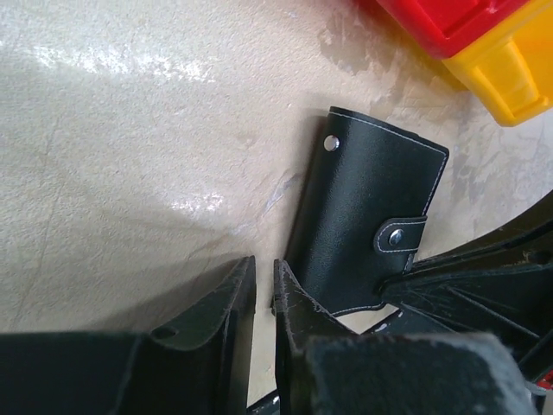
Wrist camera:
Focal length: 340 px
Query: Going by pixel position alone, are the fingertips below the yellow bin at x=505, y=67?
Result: yes
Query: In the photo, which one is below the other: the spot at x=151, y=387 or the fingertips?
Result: the spot at x=151, y=387
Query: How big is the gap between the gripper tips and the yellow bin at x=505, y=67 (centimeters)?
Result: 17.0 centimetres
